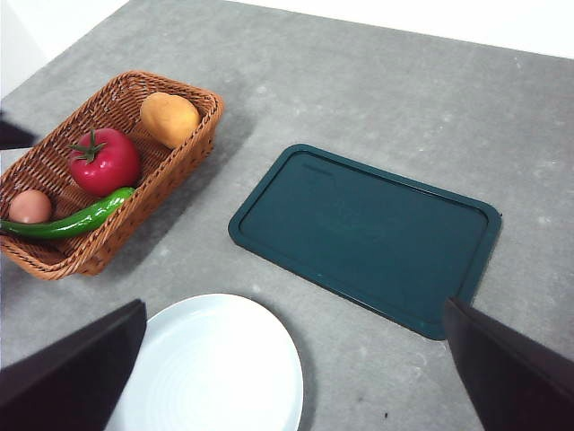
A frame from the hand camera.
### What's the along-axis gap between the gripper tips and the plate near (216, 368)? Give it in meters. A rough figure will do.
~0.20 m.

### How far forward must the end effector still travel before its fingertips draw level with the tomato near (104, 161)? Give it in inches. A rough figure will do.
~14 in.

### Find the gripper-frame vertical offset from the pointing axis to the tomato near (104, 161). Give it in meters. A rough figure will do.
Down by 0.04 m.

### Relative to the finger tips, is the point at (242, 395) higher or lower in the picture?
Lower.

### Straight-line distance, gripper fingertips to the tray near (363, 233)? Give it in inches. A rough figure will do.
~13 in.

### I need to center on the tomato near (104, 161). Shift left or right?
Left.

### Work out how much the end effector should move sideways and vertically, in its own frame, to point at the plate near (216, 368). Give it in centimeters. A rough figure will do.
Left by 7 cm / down by 20 cm.

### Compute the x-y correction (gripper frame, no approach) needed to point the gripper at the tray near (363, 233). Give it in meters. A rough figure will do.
Right by 0.08 m / down by 0.11 m.

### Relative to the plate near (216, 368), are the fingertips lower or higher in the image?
Higher.

